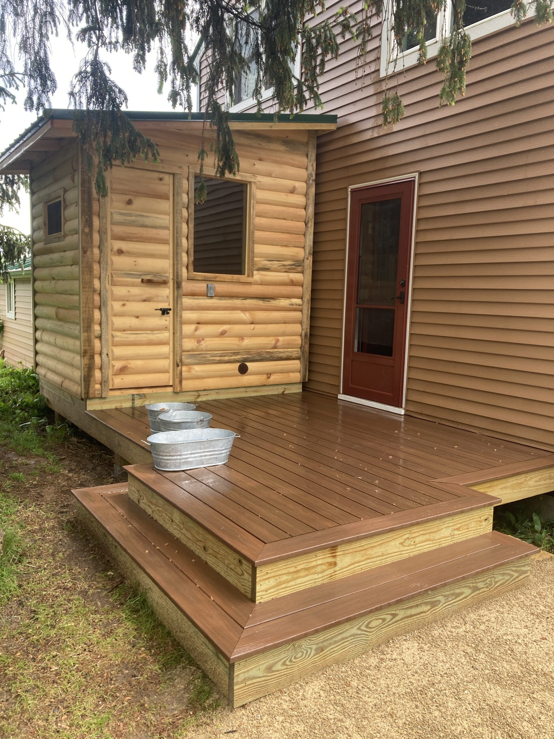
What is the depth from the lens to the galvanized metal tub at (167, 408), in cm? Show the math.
Opposite edges: (147, 412), (196, 405)
Physical span parallel to the image plane: about 36.1 cm
Apparent span = sqrt((196 - 147)^2 + (412 - 405)^2) = 49 px
Focal length: about 550 px
Distance = focal length * physical span / apparent span = 550 * 36.1 / 49 = 405.2 cm
